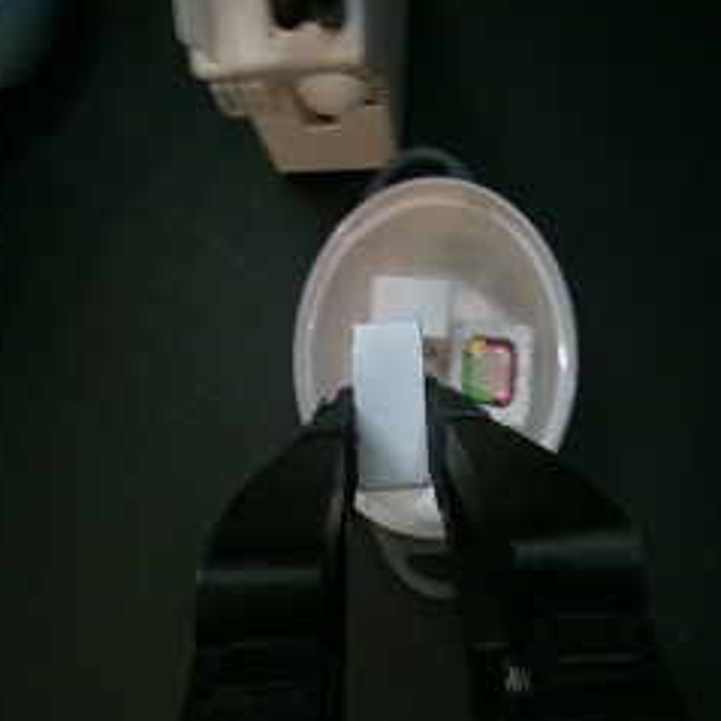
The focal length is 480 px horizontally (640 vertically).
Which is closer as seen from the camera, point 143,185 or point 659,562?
point 659,562

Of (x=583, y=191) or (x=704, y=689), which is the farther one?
(x=583, y=191)

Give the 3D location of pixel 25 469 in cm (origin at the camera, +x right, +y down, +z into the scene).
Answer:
(-24.4, 5.9, 34.7)

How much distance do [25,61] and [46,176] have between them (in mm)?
66

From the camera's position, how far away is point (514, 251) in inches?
9.80

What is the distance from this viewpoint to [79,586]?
1.059 ft

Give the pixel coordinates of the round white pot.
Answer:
(454, 248)

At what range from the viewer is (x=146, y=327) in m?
0.350

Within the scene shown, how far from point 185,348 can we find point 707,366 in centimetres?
33.7

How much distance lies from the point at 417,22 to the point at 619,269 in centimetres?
19.9

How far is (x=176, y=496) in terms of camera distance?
1.048 feet

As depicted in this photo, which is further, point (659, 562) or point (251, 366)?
point (251, 366)

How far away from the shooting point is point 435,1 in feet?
1.160

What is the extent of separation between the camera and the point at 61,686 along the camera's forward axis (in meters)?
0.312

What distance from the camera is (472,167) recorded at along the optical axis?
32.4 centimetres

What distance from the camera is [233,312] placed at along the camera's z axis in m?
0.338

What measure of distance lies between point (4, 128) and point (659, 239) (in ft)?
1.703

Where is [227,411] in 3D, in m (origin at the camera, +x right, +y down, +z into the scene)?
(-0.090, 0.026, 0.325)
